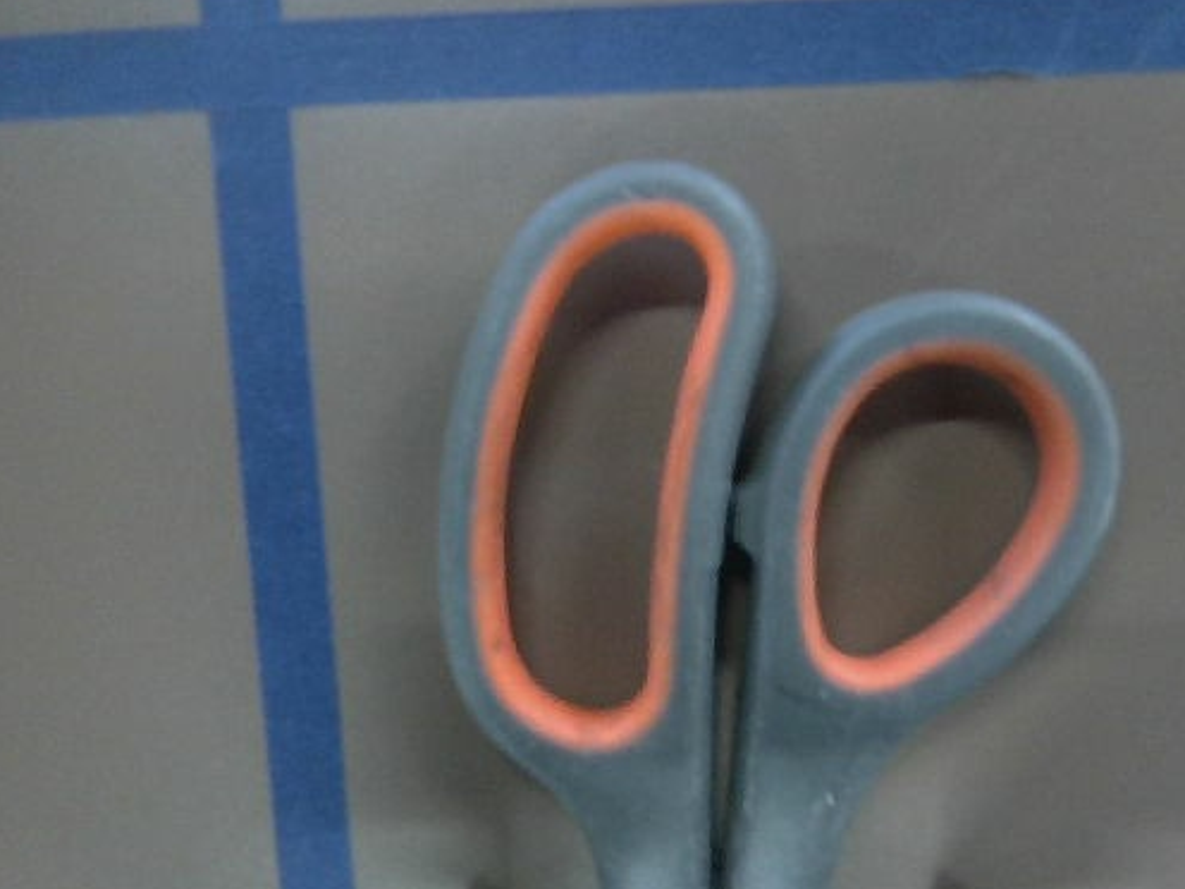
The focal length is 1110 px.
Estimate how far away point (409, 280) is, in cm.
13.8
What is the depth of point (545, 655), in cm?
14.4
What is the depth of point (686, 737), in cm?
13.4
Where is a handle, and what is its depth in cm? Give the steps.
Pixel: (627, 765)
Opposite edges: (440, 568), (716, 596)
Apparent span = √((716 − 440)² + (596 − 568)²) = 277 px
Physical span ≈ 3.4 cm
Distance from the camera = focal length × physical span / apparent span = 1110 × 3.4 / 277 = 13.6 cm
